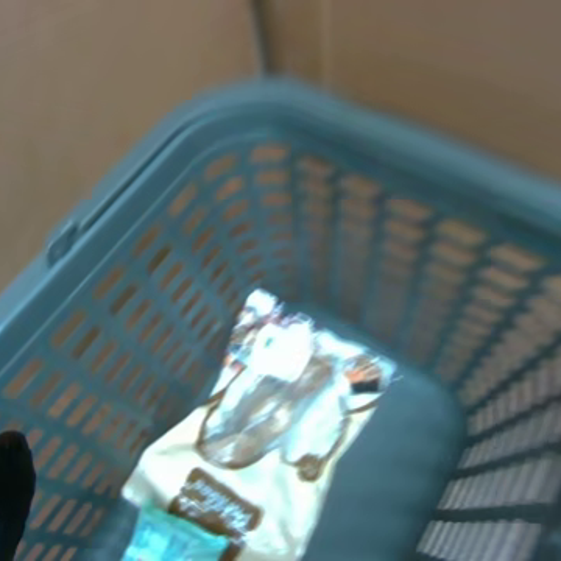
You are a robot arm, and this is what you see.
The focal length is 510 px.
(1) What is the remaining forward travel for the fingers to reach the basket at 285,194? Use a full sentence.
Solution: The remaining forward travel before the fingers are even with the basket at 285,194 is 28 centimeters.
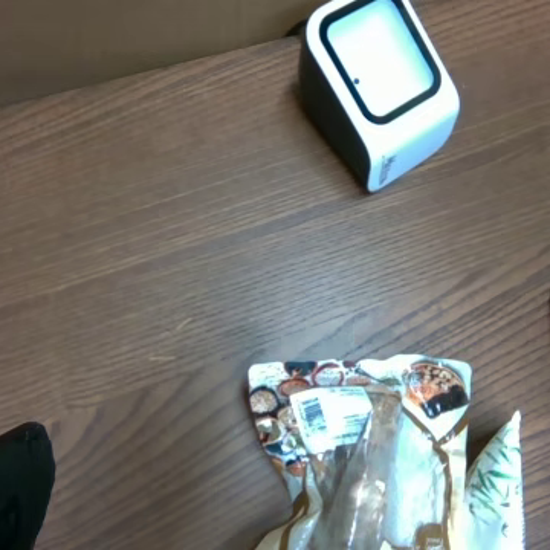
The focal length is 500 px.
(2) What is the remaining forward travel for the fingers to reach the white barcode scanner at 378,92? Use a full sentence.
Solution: The remaining forward travel before the fingers are even with the white barcode scanner at 378,92 is 30 centimeters.
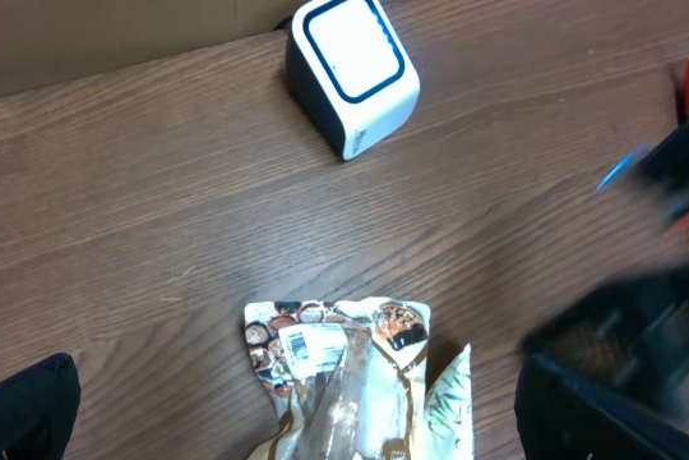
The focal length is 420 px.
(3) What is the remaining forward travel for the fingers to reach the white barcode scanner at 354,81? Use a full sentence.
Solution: The remaining forward travel before the fingers are even with the white barcode scanner at 354,81 is 30 centimeters.
